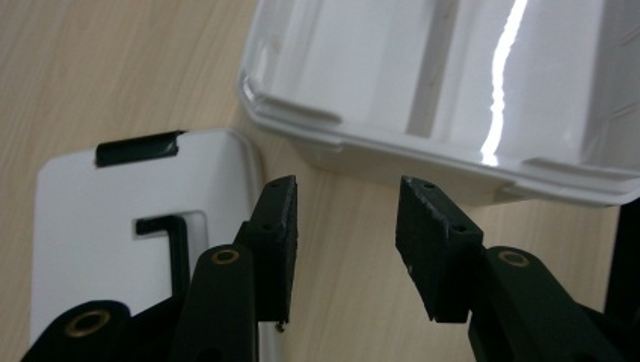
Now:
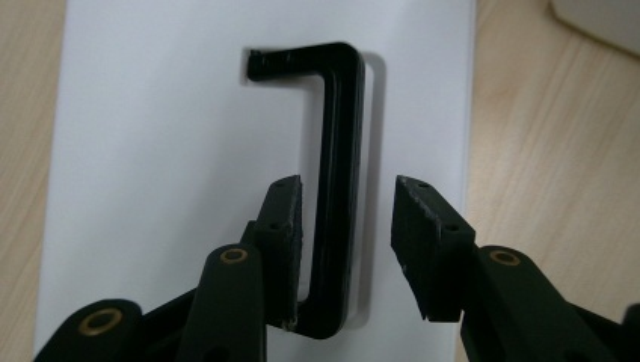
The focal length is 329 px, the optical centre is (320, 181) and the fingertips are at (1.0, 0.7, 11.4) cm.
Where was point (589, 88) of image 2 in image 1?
[336, 196]
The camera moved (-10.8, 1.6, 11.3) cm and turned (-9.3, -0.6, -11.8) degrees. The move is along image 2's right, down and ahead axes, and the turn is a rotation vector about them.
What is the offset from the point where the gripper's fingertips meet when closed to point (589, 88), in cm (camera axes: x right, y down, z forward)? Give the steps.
Same point in image 1: (336, 196)
Lens distortion: small
With the camera's turn undone = (336, 196) rotated by (9.3, 0.6, 11.8) degrees = (342, 146)
Disparity in x = 342 - 589 = -247 px
Pixels from centre = 342 - 320 = 22 px
Depth = (focal length × move right - pixels from centre × move ahead) / disparity = (329 × (-10.8) - 22 × 11.3) / (-247) = (-3553.2 - 248.6) / (-247) = -3801.8 / (-247) = 15.4 cm
Right of the camera ≈ 12.8 cm
Down from the camera ≈ -4.4 cm
From the fingertips = (right, down, depth) - fingertips = (12.8, -4.4, 15.4) - (1.0, 0.7, 11.4) = (11.8, -5.1, 4.0) cm
Is that point where the fingertips would close? no
